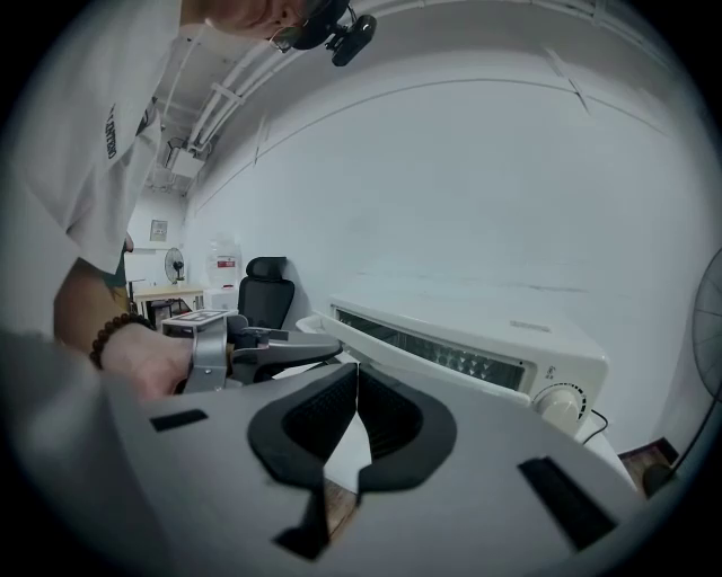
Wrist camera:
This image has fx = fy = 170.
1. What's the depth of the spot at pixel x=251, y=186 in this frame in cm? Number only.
131.5
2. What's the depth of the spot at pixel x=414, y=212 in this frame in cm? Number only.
67.6
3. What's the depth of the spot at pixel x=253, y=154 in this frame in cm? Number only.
134.0
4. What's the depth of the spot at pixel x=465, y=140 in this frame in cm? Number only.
54.0
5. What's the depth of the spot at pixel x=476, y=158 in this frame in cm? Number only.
53.0
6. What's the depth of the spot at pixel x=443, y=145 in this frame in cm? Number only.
58.9
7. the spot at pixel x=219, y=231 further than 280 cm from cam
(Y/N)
N.
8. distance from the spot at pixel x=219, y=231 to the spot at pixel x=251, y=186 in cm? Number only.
81.6
